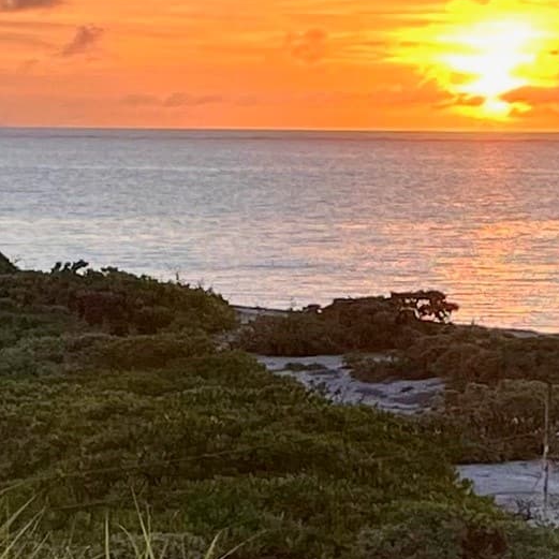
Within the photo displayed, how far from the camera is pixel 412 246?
158 ft

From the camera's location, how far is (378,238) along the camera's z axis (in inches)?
2047

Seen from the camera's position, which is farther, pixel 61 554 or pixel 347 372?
pixel 347 372

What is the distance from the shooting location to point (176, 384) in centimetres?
1147

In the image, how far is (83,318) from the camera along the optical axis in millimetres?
15389

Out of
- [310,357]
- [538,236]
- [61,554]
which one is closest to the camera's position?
[61,554]

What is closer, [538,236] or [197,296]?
[197,296]

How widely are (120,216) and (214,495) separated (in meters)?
59.2

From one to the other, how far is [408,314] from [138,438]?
770 cm

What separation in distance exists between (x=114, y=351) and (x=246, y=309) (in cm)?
737

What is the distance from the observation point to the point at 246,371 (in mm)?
11957

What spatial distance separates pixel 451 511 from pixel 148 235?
154 ft

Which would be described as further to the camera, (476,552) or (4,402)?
(4,402)

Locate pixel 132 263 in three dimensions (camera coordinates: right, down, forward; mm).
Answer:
(-3958, -418, 41483)

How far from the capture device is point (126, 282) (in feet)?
53.4

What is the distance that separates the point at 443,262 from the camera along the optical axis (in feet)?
136

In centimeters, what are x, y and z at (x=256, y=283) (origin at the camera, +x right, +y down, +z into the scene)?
(-52, 11, 3563)

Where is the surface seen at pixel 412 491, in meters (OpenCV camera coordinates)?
(0.75, 1.20, 8.60)

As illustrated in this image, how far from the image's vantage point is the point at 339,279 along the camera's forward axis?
36.2 metres

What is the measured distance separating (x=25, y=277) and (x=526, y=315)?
1372cm

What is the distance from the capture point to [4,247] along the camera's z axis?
47.6 m

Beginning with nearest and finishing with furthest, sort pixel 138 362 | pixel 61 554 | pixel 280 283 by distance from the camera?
pixel 61 554 → pixel 138 362 → pixel 280 283

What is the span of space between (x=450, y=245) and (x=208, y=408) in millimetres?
39543
